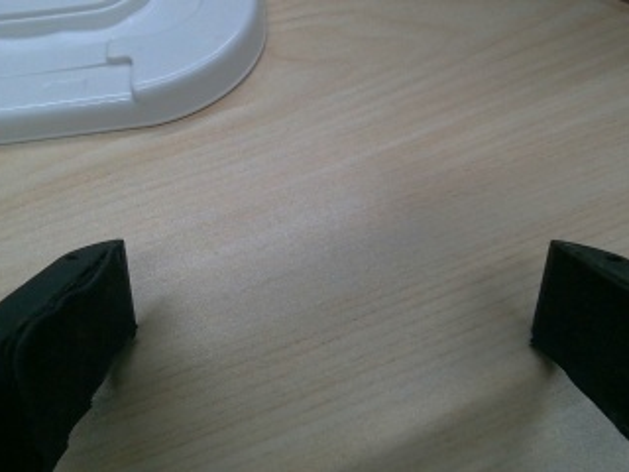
Operator: Depth difference? the desk near x=390, y=148 vs. the spot at x=44, y=315. Use metres. Number only.
Robot: 0.065
Operator: Depth difference? the spot at x=156, y=176 vs. the spot at x=433, y=372. Use metres. Number only.
Robot: 0.021
Operator: Depth difference? the spot at x=417, y=156 vs. the spot at x=557, y=380. Use metres. Number only.
Robot: 0.026
Operator: What distance separates the desk near x=390, y=148 from the spot at x=156, y=176, in metres? Number only.
Robot: 0.068
Operator: From where this photo was taken, how far away is the spot at x=622, y=252, in metres? Number only.
Robot: 0.113
Operator: Work out how far the spot at x=521, y=136 is from the camera's viewpoint. Use metres. Number only.
Robot: 0.128
